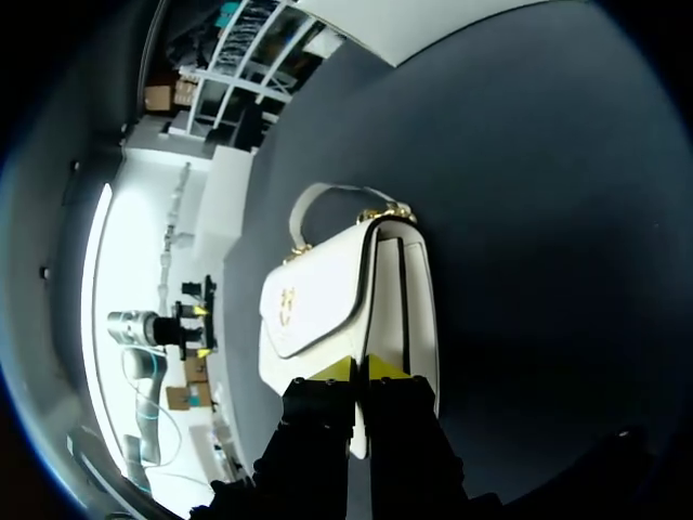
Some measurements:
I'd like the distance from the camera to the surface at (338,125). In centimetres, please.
~27.1cm.
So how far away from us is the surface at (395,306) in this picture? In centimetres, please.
~12.9cm.
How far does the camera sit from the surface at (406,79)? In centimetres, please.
~18.2cm.
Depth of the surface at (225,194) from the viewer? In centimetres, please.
~59.0cm.
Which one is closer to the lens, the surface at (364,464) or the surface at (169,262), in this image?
The surface at (364,464).
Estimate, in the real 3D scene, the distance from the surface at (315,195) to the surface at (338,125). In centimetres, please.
~10.7cm.
